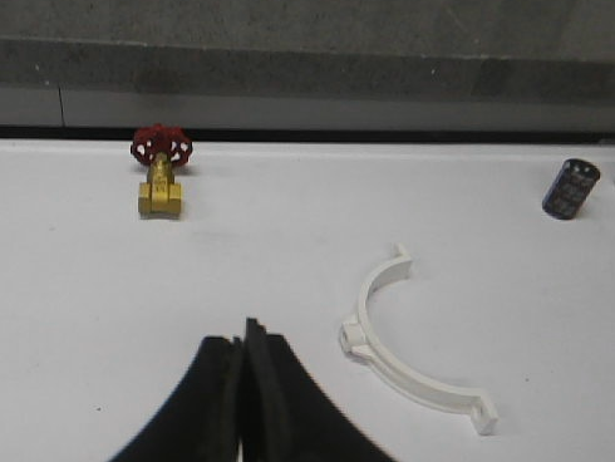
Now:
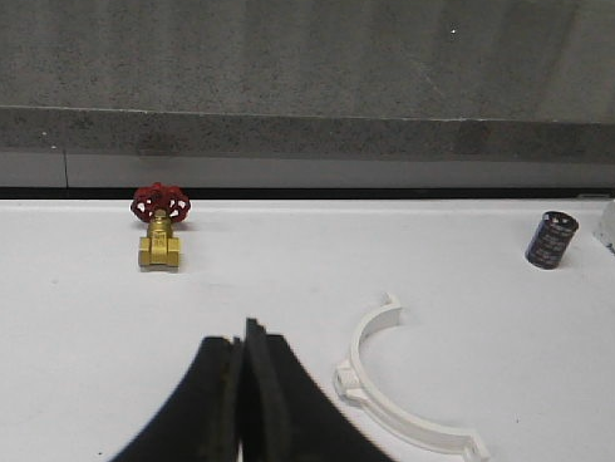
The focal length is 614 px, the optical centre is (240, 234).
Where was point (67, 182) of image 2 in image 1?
[63, 121]
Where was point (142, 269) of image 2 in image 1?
[142, 216]
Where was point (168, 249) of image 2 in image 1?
[170, 196]
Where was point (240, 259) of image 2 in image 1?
[244, 205]
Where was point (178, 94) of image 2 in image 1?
[181, 26]
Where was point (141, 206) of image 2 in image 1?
[141, 149]
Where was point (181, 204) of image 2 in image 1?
[183, 146]
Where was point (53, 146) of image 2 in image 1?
[46, 81]
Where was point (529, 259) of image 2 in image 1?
[545, 209]
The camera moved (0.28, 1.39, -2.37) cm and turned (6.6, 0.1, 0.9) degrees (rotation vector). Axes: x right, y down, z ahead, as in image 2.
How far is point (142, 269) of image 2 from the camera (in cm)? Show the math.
In image 1: (142, 216)
Lens distortion: small
Without the rotation = (142, 216) rotated by (-6.6, -0.1, -0.9) degrees = (141, 288)
Shift in y = 288 − 269 = 19 px
Pixels from centre = 288 − 234 = 54 px
Depth = (focal length × move down − pixels from centre × move ahead) / shift = (614 × 1.39 − 54 × (-2.37)) / 19 = (853.46 − (-127.98)) / 19 = 981.44 / 19 = 51.7 cm
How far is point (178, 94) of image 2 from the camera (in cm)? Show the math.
In image 1: (181, 26)
Lens distortion: small
Without the rotation = (181, 26) rotated by (-6.6, -0.1, -0.9) degrees = (179, 103)
Shift in y = 103 − 94 = 9 px, too small to triangulate
Depth by eye ≈ 56.3 cm
